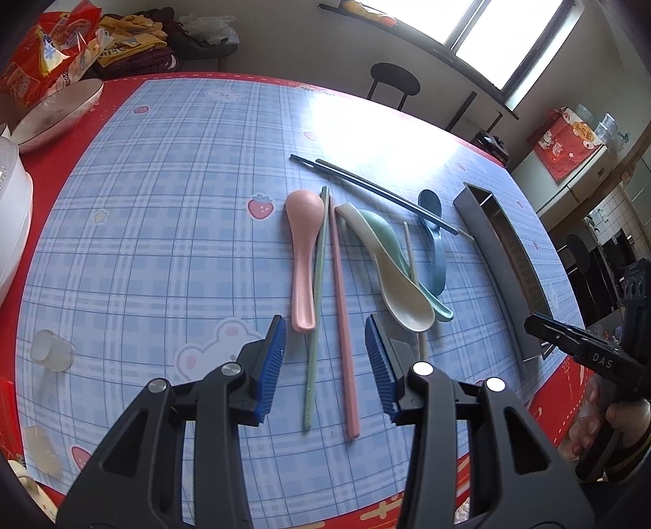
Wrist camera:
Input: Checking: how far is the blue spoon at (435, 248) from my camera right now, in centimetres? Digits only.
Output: 26
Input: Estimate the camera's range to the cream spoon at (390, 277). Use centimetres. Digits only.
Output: 22
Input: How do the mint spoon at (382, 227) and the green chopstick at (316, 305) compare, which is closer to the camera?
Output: green chopstick
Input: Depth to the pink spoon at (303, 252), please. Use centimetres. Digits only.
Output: 21
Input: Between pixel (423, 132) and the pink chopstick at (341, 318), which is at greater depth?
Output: pixel (423, 132)
